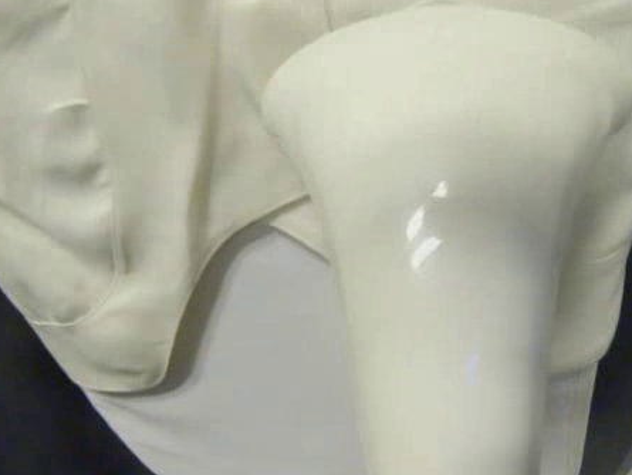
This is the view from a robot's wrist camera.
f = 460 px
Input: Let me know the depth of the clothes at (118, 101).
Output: 17.3 cm
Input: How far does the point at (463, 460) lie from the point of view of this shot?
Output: 7.7 cm
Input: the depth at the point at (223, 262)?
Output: 20.2 cm
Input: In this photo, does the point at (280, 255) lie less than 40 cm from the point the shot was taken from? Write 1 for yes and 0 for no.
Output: 1
